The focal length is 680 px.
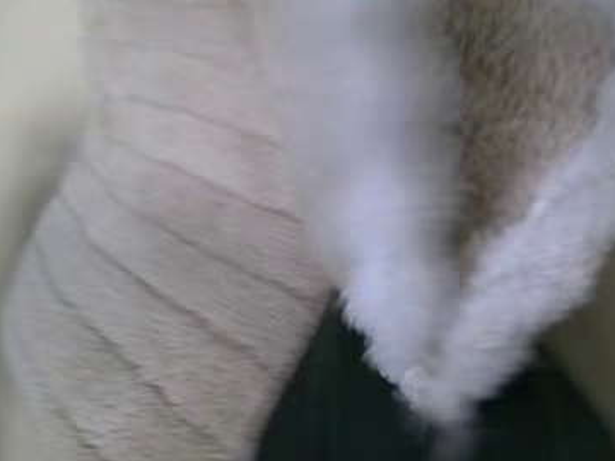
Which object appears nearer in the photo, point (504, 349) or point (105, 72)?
point (504, 349)

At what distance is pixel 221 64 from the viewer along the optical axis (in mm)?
122

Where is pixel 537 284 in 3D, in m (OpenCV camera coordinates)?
(0.022, 0.005, 0.062)

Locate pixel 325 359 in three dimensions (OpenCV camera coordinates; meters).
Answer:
(0.002, 0.013, 0.066)

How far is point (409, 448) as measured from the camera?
6.0cm

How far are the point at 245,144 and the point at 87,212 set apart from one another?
0.05m

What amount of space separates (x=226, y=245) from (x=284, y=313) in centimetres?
2.2

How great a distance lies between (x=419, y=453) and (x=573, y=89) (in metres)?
0.04

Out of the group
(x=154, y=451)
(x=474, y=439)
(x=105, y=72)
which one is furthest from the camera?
(x=105, y=72)

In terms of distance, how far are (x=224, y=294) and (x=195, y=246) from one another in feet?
0.05

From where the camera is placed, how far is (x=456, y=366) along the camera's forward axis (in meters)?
0.06

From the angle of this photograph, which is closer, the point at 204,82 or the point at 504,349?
the point at 504,349

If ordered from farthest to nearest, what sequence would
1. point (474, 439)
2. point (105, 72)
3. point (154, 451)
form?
1. point (105, 72)
2. point (154, 451)
3. point (474, 439)

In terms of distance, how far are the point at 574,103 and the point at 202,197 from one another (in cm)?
7.0

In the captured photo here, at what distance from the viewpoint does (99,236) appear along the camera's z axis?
138mm

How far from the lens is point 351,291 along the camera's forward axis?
0.07m

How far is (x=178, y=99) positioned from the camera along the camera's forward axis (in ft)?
0.43

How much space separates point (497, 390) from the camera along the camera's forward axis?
0.06 metres

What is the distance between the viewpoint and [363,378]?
0.209ft

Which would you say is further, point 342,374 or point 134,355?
point 134,355

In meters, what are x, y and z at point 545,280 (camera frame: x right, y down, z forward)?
(0.022, 0.005, 0.062)

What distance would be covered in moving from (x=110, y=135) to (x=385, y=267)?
0.337ft

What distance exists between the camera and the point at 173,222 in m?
0.12
